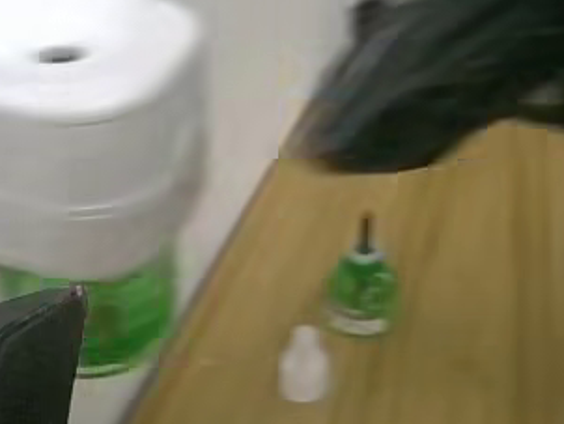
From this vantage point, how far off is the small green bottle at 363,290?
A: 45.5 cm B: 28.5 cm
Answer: A: 45.5 cm
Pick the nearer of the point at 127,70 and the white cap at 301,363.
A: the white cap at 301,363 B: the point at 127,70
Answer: B: the point at 127,70
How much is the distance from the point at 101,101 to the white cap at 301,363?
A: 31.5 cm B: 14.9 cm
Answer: A: 31.5 cm
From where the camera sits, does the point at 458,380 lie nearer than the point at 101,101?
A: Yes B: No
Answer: B: No
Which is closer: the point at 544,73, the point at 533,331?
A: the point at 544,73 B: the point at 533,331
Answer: A: the point at 544,73
